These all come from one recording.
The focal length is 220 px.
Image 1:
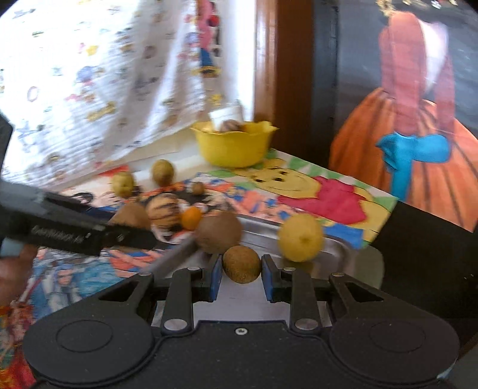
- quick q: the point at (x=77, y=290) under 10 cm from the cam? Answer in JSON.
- {"answer": false}
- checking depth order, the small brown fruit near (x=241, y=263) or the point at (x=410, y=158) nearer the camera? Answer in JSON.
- {"answer": "small brown fruit near (x=241, y=263)"}
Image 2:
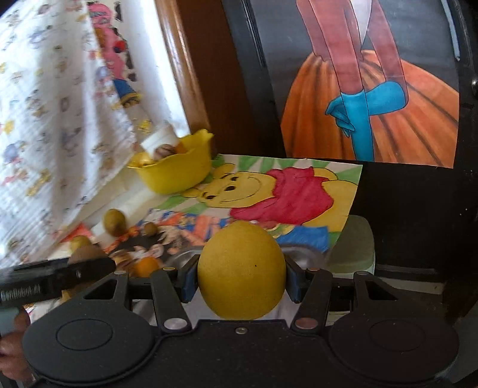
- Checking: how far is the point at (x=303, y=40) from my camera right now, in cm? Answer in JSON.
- {"answer_cm": 49.0}
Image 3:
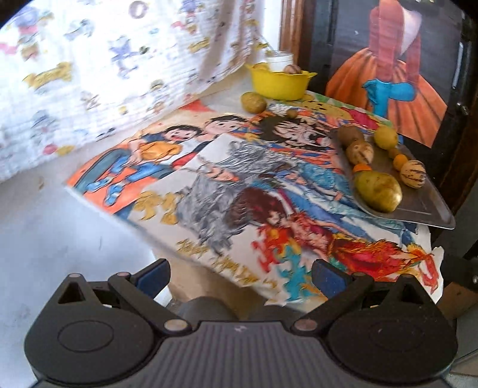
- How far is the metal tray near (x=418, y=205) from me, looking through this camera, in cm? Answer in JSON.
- {"answer_cm": 27.7}
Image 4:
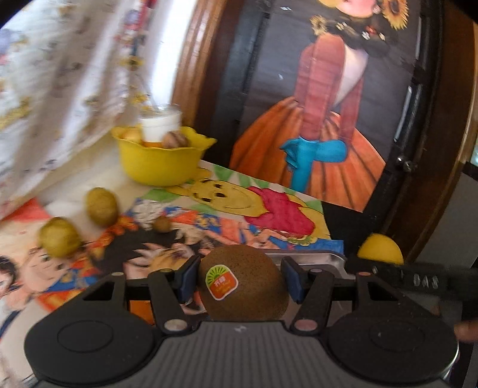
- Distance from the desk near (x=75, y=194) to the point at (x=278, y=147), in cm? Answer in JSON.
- {"answer_cm": 64.9}
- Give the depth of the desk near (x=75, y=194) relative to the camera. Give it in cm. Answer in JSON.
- {"answer_cm": 32.1}
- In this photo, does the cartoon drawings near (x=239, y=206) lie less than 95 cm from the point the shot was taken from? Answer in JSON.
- {"answer": true}
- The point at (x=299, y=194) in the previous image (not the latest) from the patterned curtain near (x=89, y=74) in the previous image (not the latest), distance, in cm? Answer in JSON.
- {"answer_cm": 33.4}
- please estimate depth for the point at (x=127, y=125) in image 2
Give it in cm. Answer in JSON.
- {"answer_cm": 48.1}
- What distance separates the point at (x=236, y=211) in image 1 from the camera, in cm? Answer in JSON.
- {"answer_cm": 35.7}
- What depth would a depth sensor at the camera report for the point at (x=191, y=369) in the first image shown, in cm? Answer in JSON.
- {"answer_cm": 4.0}
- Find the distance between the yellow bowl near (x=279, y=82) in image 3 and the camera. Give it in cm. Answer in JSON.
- {"answer_cm": 53.9}
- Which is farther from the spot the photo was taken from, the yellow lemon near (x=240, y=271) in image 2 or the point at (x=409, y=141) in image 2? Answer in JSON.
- {"answer": "point at (x=409, y=141) in image 2"}
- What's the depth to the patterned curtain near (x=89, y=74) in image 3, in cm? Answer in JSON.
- {"answer_cm": 21.1}
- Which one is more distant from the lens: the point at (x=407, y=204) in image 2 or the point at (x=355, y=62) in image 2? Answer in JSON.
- {"answer": "point at (x=407, y=204) in image 2"}
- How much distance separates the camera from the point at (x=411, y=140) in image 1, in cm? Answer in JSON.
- {"answer_cm": 50.8}
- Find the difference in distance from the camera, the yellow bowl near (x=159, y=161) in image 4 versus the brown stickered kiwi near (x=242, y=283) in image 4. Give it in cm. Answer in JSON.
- {"answer_cm": 24.8}
